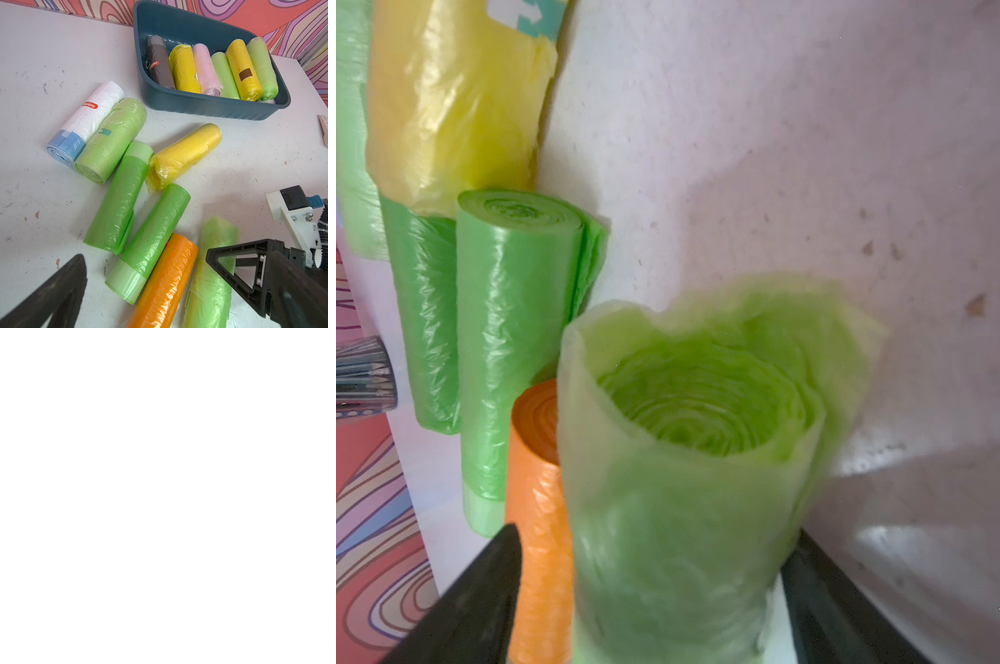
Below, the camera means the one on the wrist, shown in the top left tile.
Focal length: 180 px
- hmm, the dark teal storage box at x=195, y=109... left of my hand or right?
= right
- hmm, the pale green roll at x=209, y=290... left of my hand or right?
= right
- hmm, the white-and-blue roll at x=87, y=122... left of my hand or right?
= left
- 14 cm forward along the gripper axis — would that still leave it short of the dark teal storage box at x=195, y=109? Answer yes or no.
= yes
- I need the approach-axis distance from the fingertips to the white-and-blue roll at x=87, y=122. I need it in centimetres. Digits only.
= 20.2
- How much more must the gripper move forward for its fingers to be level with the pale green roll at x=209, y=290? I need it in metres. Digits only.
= 0.073
